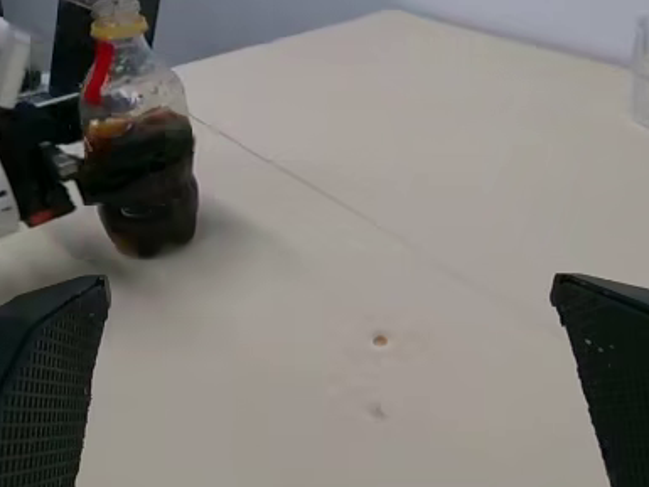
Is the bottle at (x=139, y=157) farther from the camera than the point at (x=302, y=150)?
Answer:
No
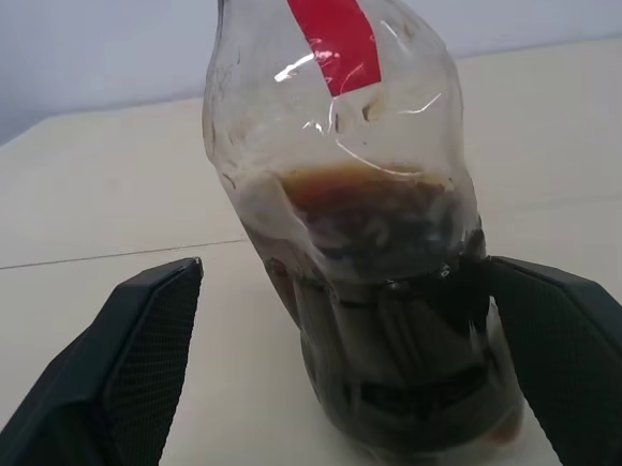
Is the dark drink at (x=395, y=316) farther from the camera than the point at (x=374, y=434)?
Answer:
No
